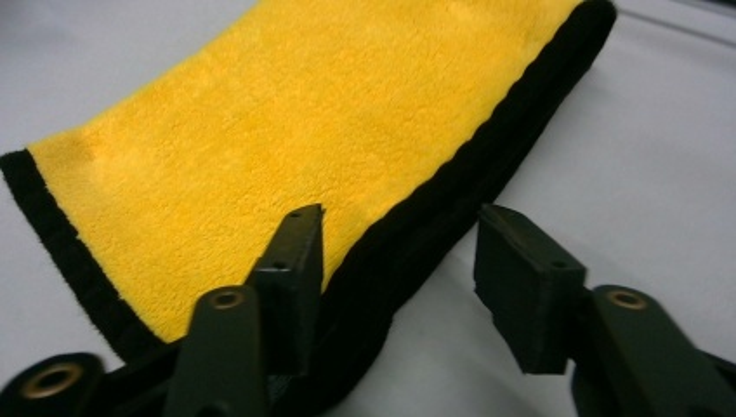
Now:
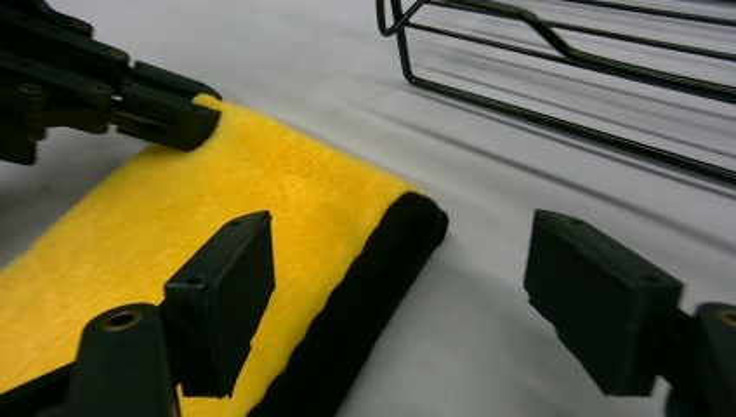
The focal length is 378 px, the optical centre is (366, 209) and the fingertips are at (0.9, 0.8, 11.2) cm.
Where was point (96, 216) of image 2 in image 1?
[262, 24]
